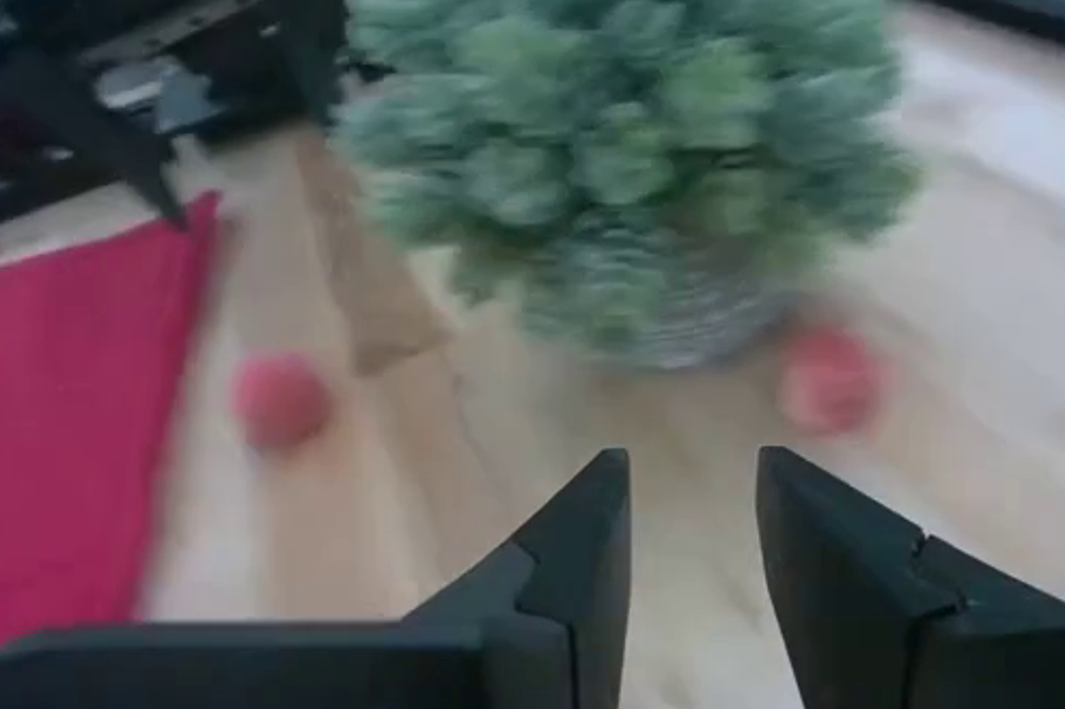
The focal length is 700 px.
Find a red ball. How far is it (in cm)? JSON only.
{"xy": [283, 401], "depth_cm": 24.0}
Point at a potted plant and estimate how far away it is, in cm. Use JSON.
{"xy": [613, 134], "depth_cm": 14.3}
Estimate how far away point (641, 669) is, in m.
0.170
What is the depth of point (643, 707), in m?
0.164
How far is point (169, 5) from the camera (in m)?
0.284
